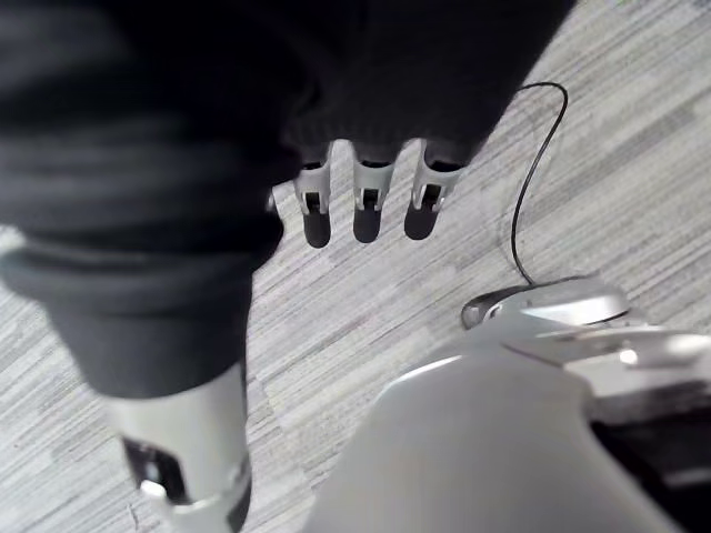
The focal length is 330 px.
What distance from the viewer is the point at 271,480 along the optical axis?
1.912 feet

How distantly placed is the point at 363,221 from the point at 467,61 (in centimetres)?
10.7

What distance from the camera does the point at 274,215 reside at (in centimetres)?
6.3

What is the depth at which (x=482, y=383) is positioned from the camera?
0.158 meters

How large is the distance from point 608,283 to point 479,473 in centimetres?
52.3

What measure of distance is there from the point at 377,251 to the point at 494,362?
17.42 inches

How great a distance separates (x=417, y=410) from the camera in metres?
0.200

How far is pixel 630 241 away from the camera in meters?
0.501

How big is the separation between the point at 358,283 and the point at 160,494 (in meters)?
0.539

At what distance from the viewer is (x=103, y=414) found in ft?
2.323

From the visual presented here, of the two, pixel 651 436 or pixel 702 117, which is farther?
pixel 702 117

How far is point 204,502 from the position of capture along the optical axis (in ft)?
0.240

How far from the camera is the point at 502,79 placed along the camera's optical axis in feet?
0.223

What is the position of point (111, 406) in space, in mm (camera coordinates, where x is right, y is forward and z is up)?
(-45, 62, -24)

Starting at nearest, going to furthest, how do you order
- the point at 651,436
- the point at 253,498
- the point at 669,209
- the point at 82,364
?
the point at 82,364, the point at 651,436, the point at 669,209, the point at 253,498

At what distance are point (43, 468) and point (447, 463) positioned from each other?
994 millimetres

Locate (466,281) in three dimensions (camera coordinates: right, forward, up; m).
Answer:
(0.195, 0.553, -0.002)

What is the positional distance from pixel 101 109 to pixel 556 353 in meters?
0.204

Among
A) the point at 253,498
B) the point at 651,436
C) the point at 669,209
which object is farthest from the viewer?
the point at 253,498

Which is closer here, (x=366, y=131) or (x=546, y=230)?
(x=366, y=131)

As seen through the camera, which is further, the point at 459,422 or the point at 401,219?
the point at 401,219

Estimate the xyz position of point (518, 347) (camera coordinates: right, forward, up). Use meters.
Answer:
(0.102, 0.200, -0.040)

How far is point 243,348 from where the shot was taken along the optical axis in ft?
0.250
